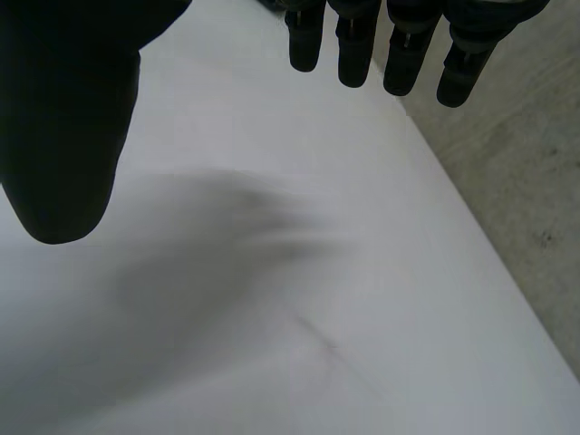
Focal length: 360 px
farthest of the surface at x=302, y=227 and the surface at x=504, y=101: The surface at x=504, y=101
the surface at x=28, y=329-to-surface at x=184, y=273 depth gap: 2 inches
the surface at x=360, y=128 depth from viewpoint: 19 inches
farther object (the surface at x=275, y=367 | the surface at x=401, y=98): The surface at x=401, y=98
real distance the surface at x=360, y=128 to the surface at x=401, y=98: 13 inches
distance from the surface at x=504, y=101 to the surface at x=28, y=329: 28 inches
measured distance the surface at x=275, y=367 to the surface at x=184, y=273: 3 inches
